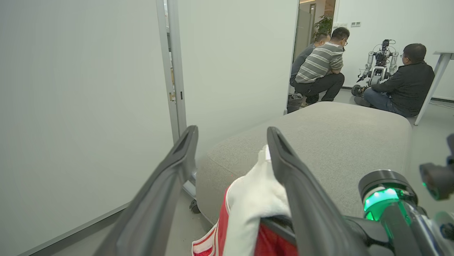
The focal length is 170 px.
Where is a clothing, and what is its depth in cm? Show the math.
Location: (324, 60)
Edges: (312, 51), (324, 75)
Apparent size = √((324 - 312)² + (75 - 51)²) = 27 px
Physical size ≈ 28.3 cm
Distance = focal length × physical size / apparent size = 170 × 28.3 / 27 = 178.2 cm
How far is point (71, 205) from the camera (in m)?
0.561
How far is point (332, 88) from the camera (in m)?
1.956
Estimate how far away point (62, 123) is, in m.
0.498
